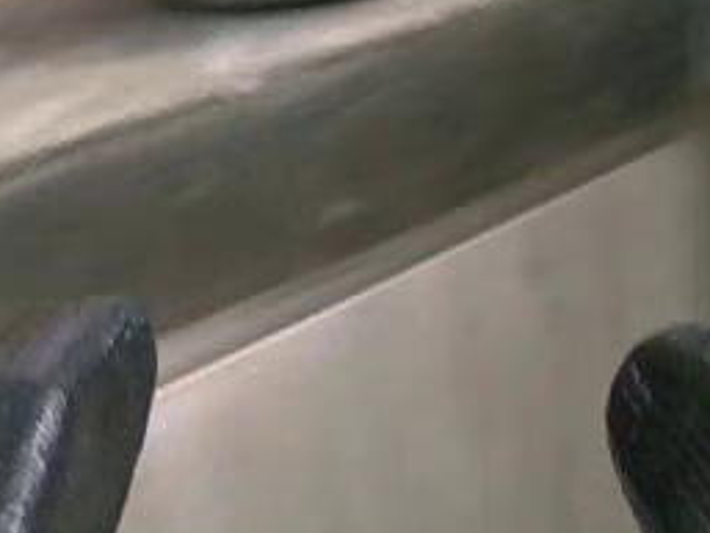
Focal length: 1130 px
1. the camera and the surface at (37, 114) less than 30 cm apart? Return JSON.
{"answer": false}
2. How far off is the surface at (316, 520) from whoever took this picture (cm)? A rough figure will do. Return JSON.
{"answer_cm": 45}
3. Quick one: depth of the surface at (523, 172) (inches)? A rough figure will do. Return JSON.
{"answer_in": 18}
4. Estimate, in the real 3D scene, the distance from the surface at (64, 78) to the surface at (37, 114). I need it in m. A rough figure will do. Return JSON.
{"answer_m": 0.04}
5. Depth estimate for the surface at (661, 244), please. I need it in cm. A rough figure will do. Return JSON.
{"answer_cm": 52}
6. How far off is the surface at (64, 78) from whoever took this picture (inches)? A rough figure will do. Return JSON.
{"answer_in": 16}
